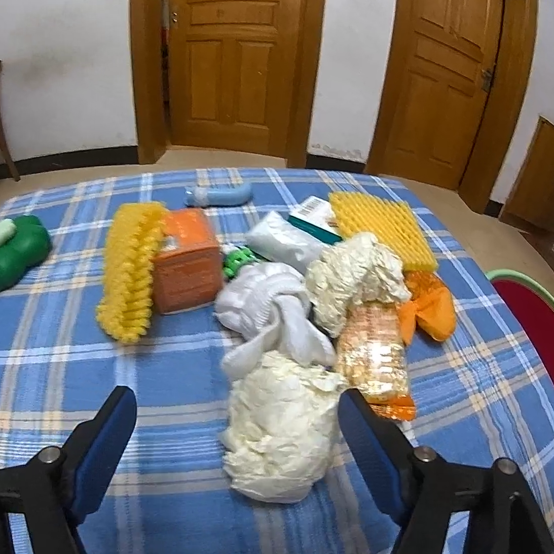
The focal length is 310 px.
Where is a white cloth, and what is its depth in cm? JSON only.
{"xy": [281, 436], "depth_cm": 11.4}
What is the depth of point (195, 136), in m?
1.801
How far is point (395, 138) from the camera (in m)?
1.583
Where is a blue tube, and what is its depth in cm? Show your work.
Position in the image: (198, 197)
Opposite edges: (185, 198), (252, 193)
Apparent span = √((252 - 185)² + (198 - 193)²) = 67 px
Physical span ≈ 6.6 cm
Distance = focal length · physical span / apparent span = 310 · 6.6 / 67 = 30.5 cm
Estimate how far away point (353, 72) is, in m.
1.166
